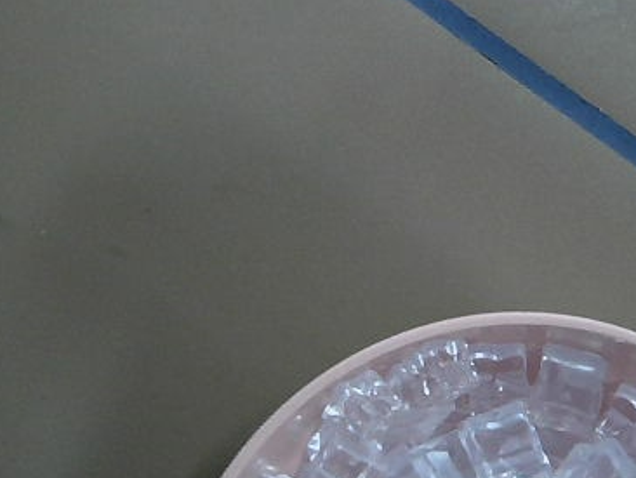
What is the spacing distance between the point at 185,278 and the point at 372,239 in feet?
0.254

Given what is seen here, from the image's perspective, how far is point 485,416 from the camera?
0.906 ft

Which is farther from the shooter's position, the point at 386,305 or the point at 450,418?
the point at 386,305

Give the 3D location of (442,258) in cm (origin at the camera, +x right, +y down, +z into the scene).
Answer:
(5.1, 0.8, 32.5)

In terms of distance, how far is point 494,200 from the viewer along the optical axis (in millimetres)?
322

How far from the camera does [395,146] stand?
325 mm

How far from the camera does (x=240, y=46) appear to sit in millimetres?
328

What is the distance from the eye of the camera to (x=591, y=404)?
275 mm

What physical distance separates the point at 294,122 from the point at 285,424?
13.2 cm

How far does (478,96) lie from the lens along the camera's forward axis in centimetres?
32.1

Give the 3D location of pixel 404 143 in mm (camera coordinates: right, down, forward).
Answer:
(35, -39, 324)

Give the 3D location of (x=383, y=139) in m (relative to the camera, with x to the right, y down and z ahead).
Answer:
(0.026, -0.040, 0.325)

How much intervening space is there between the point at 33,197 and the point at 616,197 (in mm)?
236

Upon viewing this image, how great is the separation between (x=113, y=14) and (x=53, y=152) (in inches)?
2.37

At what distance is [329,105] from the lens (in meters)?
0.326

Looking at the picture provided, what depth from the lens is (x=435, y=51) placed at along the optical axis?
12.67 inches

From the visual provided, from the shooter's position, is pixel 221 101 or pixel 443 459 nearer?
pixel 443 459

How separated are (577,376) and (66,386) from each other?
0.663 ft

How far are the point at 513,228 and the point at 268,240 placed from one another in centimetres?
10.0

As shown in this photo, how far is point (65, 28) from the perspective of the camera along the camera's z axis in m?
0.333

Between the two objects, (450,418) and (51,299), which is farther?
(51,299)
